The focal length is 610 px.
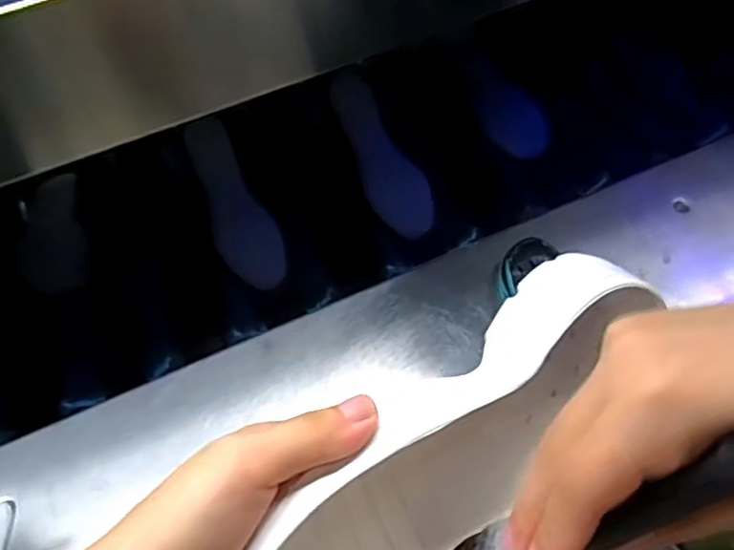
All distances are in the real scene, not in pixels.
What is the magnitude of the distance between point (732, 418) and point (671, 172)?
0.658 metres

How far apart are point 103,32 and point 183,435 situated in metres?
0.445

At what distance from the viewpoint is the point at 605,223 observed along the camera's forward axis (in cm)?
70.2

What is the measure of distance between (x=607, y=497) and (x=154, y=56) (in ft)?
2.272

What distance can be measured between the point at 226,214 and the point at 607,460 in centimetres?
61.4

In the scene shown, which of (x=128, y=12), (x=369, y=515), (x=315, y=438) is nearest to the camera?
(x=315, y=438)

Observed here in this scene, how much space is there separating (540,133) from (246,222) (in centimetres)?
40.2

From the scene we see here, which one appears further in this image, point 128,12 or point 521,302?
point 128,12

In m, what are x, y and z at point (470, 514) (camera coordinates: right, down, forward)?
(0.045, 0.104, 0.265)

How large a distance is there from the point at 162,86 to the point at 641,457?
69.1 cm

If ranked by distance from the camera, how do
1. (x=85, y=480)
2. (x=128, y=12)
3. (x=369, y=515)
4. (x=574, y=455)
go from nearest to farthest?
(x=574, y=455) < (x=369, y=515) < (x=85, y=480) < (x=128, y=12)

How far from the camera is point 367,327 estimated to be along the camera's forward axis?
63.6 cm

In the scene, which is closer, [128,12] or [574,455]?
[574,455]

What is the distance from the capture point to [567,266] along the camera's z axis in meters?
0.295

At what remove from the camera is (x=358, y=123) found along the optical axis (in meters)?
0.771

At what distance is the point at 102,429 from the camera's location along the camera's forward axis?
591 mm

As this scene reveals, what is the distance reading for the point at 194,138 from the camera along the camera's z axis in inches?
28.68

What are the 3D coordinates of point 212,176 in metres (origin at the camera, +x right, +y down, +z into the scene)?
(-0.185, -0.118, 0.728)

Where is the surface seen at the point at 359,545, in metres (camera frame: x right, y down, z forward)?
(-0.003, 0.108, 0.242)

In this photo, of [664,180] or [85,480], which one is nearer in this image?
[85,480]

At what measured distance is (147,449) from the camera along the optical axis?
0.585 metres

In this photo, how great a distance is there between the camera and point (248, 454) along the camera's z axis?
0.639 ft

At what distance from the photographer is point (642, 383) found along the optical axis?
0.169 m
